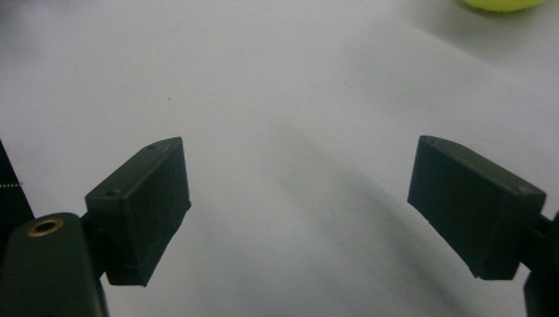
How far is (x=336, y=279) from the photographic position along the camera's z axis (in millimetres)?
119

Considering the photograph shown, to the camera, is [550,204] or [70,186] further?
[70,186]

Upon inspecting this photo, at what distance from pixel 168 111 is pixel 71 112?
3.33 inches

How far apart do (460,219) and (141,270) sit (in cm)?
8.6

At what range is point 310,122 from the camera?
0.499 ft

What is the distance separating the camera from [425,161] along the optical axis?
0.093 meters

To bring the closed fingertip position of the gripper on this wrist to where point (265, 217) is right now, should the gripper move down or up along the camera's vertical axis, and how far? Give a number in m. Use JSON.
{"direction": "down", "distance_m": 0.020}

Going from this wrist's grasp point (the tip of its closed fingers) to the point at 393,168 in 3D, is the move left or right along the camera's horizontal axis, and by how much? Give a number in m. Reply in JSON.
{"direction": "right", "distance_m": 0.045}

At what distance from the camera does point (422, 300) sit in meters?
0.110

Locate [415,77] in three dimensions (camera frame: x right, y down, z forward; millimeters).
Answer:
(71, -42, 147)

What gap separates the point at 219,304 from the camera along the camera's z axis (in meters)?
0.128

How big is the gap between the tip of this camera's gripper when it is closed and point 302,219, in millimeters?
28

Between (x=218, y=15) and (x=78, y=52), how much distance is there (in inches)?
4.96

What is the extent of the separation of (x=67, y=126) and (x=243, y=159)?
0.142 metres

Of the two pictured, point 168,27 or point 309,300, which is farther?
point 168,27

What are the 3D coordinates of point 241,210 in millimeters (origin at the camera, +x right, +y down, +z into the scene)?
(-18, 25, 142)

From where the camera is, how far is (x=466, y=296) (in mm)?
108

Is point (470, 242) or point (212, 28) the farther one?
point (212, 28)

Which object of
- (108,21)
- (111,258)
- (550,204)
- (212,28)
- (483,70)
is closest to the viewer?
(111,258)

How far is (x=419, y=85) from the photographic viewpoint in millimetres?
145

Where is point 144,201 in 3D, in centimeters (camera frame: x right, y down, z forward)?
(-3.4, 1.1, 7.3)

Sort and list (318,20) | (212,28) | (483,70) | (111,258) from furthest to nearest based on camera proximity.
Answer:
(212,28) > (318,20) > (483,70) > (111,258)

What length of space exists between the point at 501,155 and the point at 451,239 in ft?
0.219

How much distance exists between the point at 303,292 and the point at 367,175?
2.34 inches

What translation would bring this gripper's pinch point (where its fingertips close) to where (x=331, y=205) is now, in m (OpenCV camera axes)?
(0.016, 0.013, 0.020)

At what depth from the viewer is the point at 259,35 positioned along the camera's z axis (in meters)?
0.185

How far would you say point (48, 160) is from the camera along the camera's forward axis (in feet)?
0.637
